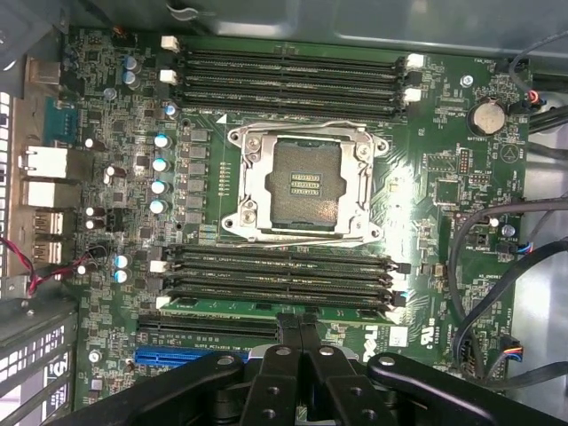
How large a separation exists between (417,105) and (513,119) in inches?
2.78

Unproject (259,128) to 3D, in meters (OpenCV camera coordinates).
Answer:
(-0.015, -0.057, 0.223)

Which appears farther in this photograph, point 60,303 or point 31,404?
point 60,303

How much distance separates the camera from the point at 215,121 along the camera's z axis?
0.741ft

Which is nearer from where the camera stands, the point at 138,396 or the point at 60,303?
the point at 138,396

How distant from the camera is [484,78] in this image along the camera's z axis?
227 millimetres

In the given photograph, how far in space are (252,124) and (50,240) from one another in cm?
14.4

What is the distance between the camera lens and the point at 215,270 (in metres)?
0.227

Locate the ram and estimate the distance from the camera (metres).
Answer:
[275, 305], 0.224 metres

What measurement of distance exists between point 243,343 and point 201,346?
28 mm

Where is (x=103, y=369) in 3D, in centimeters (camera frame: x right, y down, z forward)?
(-12.0, 10.1, 23.0)

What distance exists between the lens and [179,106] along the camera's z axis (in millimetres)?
223

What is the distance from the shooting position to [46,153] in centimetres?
19.7

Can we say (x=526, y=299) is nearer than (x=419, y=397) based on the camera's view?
No

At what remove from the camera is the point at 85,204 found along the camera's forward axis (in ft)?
0.744

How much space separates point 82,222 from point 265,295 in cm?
12.9

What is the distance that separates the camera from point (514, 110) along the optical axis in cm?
22.3

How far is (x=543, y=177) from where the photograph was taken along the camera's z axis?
0.795ft
